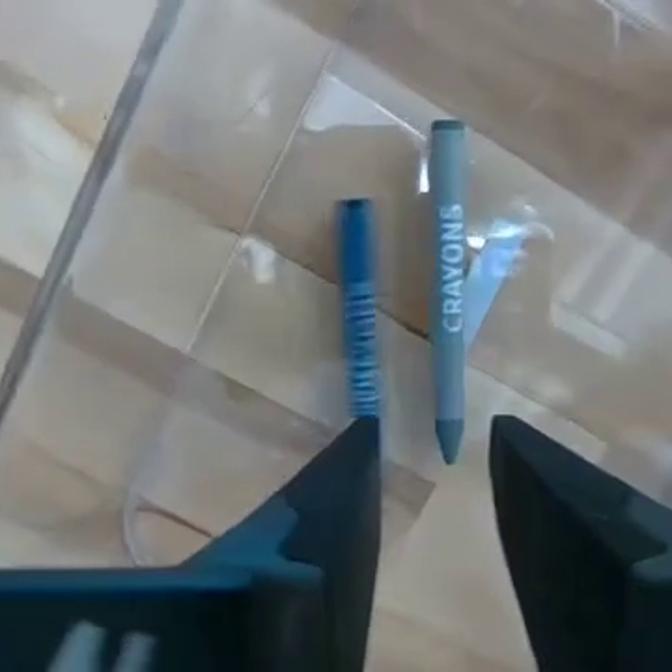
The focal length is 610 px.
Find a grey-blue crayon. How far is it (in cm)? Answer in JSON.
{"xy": [445, 280], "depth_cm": 15.7}
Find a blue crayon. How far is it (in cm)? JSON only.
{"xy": [361, 307], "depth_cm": 15.8}
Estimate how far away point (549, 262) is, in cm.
16.4
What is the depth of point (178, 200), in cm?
15.4
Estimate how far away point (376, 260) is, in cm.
16.1
